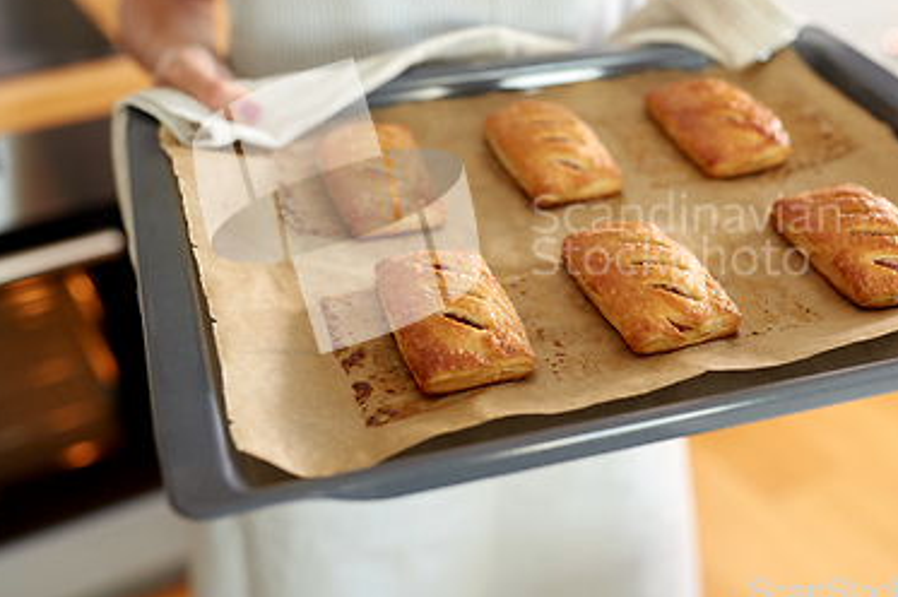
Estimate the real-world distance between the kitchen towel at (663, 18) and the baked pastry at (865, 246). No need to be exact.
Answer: 252 millimeters.
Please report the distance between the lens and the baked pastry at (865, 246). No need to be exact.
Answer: 701 millimeters.
